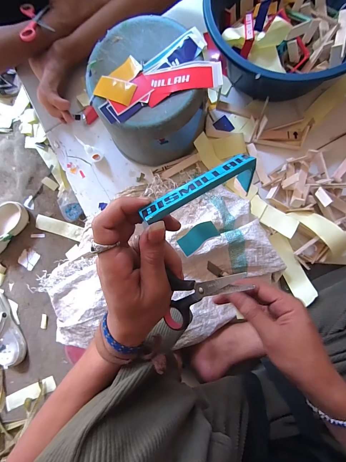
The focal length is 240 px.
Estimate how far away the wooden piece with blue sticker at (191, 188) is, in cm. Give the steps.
Endpoints: (143, 221), (256, 159)
Real size ≈ 11.4 cm
Size in pixels = √((256 - 143)² + (221 - 159)²) = 129 px
Depth = focal length · real size / size in pixels = 240 · 11.4 / 129 = 21.2 cm
